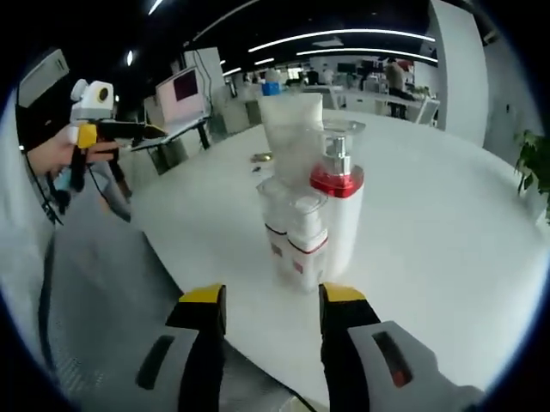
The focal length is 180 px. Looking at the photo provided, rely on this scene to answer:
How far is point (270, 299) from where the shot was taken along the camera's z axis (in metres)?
0.19

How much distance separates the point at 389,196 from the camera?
292 mm

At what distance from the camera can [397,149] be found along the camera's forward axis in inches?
17.64

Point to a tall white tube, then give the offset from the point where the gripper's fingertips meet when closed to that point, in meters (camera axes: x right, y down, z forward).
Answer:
[290, 137], offset (0.004, -0.114, 0.019)

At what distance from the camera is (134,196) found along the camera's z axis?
0.51 m

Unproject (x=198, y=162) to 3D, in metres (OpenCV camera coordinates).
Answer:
(-0.265, -0.157, 0.604)

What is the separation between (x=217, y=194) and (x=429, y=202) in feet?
1.48

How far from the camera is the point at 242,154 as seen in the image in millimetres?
577

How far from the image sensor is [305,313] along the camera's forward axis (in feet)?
0.56

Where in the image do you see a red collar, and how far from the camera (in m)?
(337, 185), 0.124 m

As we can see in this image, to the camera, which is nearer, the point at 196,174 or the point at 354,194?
the point at 354,194

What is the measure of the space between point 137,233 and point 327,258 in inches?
16.19

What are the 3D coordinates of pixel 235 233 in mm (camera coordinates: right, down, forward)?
(-61, 45, 287)

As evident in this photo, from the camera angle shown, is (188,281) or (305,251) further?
(188,281)

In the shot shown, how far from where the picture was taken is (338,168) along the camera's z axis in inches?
4.85

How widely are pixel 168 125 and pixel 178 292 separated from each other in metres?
0.78

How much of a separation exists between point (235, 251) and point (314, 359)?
180 millimetres

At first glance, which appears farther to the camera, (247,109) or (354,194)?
(247,109)

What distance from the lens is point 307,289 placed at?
0.610 feet
